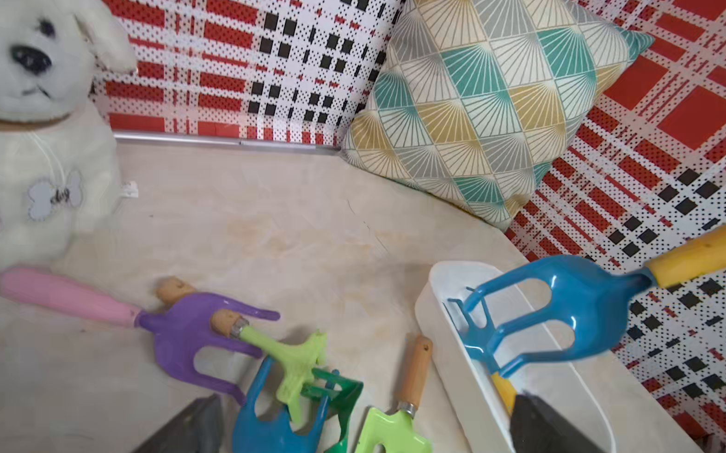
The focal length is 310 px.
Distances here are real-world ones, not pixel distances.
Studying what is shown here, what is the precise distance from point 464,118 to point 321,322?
391 mm

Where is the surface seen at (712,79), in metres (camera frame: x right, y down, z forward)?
(0.550, -0.216, 0.491)

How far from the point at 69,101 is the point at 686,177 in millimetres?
809

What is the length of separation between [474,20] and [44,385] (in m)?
0.62

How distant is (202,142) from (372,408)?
44.3cm

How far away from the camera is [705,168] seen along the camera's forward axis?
1.646ft

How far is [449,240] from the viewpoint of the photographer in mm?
590

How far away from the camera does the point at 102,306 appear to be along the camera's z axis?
25.6 cm

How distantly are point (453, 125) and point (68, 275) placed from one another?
536mm

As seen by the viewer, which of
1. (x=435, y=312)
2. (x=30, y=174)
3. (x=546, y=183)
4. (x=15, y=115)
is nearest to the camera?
(x=15, y=115)

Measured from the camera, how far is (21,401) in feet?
0.71

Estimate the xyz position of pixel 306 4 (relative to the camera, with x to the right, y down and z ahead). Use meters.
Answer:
(-0.087, -0.319, 0.491)

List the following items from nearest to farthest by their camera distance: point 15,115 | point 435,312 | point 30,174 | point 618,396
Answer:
point 15,115 → point 30,174 → point 435,312 → point 618,396

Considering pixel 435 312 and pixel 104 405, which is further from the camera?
pixel 435 312

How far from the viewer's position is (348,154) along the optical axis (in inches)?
24.75

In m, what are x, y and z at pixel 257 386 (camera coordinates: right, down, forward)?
(-0.090, 0.129, 0.265)

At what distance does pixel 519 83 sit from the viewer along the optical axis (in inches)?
19.85

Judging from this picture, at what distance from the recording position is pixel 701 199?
507 millimetres

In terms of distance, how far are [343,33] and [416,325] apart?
0.47 m

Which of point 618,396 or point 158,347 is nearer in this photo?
point 158,347

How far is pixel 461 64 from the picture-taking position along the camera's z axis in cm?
49.7

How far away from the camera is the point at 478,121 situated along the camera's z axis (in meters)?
0.53

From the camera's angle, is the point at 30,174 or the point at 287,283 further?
the point at 287,283
